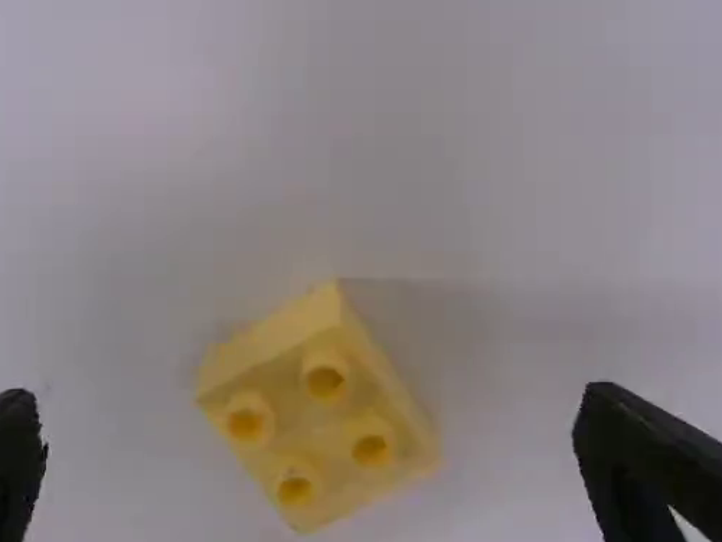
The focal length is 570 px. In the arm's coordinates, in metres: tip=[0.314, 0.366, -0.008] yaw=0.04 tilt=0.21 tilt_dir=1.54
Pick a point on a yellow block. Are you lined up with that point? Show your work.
Yellow block: pixel (327, 417)
Where the gripper would land: (311, 404)
Error right in the picture ~ 0.003 m
Error up in the picture ~ -0.003 m
Picture right, in the arm's axes = (cos(yaw), sin(yaw)) = (cos(0.04), sin(0.04)) = (0.999, 0.040)
Picture up, in the arm's axes = (-sin(yaw), cos(yaw)) = (-0.040, 0.999)
Move = error right * picture right + error up * picture up = 0.003 * (0.999, 0.040) + (-0.003) * (-0.040, 0.999) = (0.003, -0.003) m
Goal = tip + move = (0.314, 0.366) + (0.003, -0.003) = (0.317, 0.363) m
Length of the move = sqrt(0.003**2 + (-0.003)**2) = 0.004 m
Lined up (within 0.02 m)? 0.004 < 0.02, so yes
